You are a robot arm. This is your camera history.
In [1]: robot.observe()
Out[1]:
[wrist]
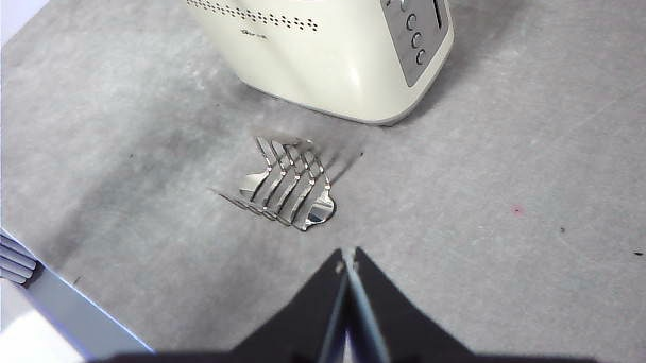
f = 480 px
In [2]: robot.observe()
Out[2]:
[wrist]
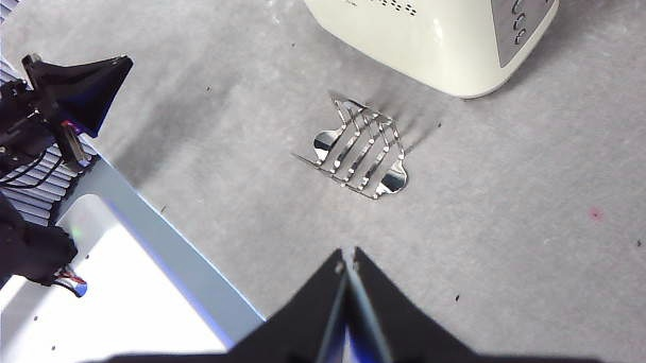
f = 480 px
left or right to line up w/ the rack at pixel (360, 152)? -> Right
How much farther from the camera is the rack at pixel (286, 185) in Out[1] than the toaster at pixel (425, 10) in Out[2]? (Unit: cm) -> 14.5 cm
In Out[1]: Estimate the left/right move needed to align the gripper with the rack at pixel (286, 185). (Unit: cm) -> Left by 6.4 cm
